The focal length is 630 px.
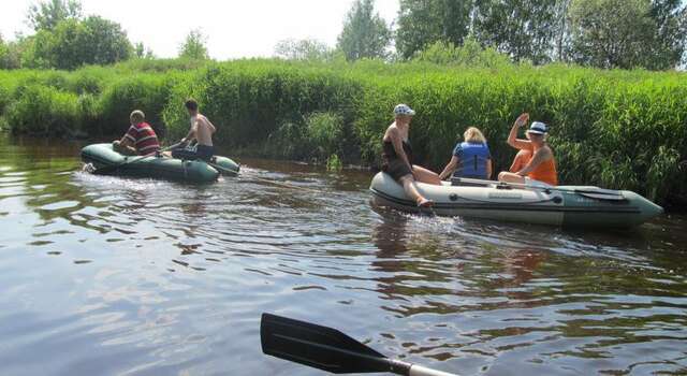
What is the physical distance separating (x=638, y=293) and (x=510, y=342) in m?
1.79

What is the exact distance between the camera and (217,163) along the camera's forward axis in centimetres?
1114

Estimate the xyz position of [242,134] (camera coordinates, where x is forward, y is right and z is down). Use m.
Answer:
(16.09, -2.60, -1.36)

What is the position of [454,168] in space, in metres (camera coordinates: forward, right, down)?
(8.46, 1.50, -0.27)

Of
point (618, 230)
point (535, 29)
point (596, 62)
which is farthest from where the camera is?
point (535, 29)

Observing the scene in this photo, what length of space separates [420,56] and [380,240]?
1978 cm

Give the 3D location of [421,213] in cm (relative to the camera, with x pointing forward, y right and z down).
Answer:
(823, 102, 33)

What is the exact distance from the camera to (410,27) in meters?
44.1

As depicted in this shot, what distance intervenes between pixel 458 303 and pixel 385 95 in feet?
29.4

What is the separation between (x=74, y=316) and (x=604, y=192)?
19.6 ft

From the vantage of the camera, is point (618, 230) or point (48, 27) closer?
point (618, 230)

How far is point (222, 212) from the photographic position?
8.02 meters

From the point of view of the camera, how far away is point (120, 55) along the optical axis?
144ft

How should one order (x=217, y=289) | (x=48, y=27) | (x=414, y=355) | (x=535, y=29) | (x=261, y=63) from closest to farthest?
(x=414, y=355)
(x=217, y=289)
(x=261, y=63)
(x=535, y=29)
(x=48, y=27)

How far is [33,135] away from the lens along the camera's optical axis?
65.2 ft

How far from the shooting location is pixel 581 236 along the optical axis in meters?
7.39

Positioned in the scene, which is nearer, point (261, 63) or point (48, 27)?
point (261, 63)

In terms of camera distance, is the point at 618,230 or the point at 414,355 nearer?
the point at 414,355

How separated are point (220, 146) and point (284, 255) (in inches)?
429

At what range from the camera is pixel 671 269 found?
237 inches

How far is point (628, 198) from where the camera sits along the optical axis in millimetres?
7426

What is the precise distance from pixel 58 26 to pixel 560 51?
113ft

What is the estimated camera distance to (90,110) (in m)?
19.6
